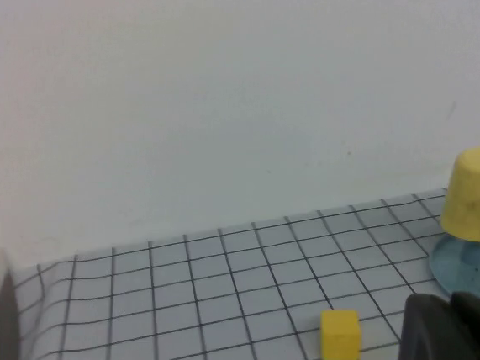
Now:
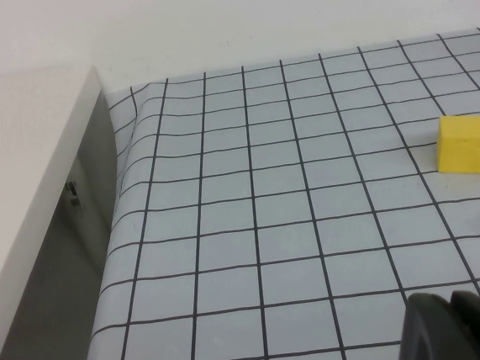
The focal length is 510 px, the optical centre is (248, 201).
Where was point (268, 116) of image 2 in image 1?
[173, 299]
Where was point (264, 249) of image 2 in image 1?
out of view
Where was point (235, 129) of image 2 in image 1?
[143, 315]
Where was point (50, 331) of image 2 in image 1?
out of view
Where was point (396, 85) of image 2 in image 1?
[286, 265]
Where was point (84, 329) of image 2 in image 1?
out of view
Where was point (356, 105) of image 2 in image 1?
[252, 286]
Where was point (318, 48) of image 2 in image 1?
[217, 225]
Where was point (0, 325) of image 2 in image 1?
out of view
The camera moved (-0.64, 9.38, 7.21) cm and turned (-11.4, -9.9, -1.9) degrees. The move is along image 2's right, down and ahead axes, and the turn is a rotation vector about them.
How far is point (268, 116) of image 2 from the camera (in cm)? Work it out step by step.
Match in image 1: (173, 299)
Lens distortion: small
Corrected for the turn = (173, 299) rotated by (11.4, 9.9, 1.9) degrees = (261, 195)
Disparity in y = 195 - 116 = 79 px
Pixels from centre = 195 - 201 = -6 px
Depth = (focal length · move down - pixels from centre · move ahead) / disparity = (510 · 9.38 - (-6) · 7.21) / 79 = (4783.8 - (-43.26)) / 79 = 4827.06 / 79 = 61.1 cm
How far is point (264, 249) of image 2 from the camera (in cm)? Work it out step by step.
Match in image 1: out of view, so can't triangulate
Depth by eye ≈ 44.4 cm
